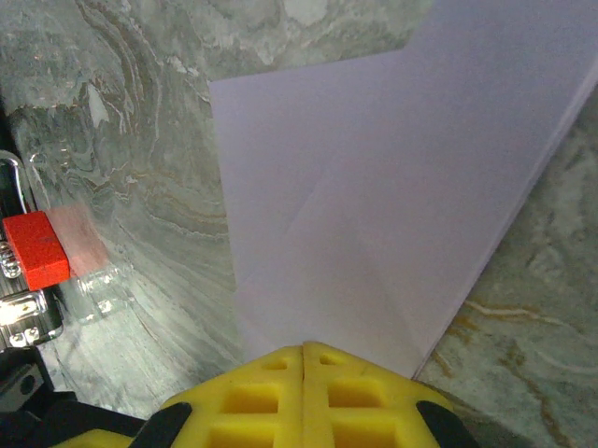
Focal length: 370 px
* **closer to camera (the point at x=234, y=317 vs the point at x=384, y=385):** The point at x=384, y=385
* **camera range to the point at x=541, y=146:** 46 millimeters
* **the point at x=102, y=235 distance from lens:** 206 millimeters
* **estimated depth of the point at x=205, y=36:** 89 millimeters
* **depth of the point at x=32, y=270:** 284 millimeters
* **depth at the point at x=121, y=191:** 163 millimeters
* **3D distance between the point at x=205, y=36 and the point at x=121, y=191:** 99 millimeters
